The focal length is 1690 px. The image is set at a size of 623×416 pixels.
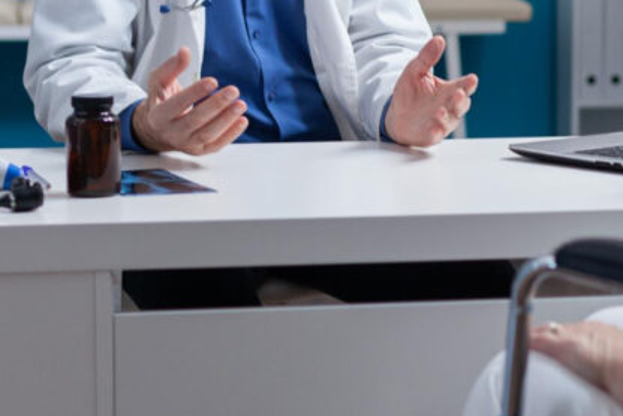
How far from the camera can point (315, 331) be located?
163 cm

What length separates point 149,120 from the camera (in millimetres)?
1966

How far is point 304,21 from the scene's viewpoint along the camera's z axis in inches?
95.3

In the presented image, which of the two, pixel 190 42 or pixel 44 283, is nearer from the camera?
pixel 44 283

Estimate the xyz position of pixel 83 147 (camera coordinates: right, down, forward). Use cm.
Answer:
(-23, -6, 171)

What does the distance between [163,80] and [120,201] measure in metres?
0.28

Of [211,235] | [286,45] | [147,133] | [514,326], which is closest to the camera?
[514,326]

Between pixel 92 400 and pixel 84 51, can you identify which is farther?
pixel 84 51

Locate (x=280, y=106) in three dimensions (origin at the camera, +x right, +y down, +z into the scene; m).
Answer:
(-0.04, -0.14, 2.40)

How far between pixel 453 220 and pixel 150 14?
34.1 inches

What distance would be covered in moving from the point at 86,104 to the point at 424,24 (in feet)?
3.02

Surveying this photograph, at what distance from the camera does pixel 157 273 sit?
1.98 m

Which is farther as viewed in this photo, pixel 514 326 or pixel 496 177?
pixel 496 177

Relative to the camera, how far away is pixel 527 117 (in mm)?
4704

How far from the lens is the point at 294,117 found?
240 cm

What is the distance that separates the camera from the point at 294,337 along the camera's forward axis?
1627mm

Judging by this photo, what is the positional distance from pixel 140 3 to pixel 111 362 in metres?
0.84

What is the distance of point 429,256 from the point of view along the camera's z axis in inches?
63.1

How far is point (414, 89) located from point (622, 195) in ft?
1.31

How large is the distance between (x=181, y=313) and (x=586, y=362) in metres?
0.44

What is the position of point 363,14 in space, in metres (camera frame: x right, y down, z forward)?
(0.08, -0.28, 2.46)

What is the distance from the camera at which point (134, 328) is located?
1612 millimetres

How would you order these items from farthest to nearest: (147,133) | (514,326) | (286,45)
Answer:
1. (286,45)
2. (147,133)
3. (514,326)
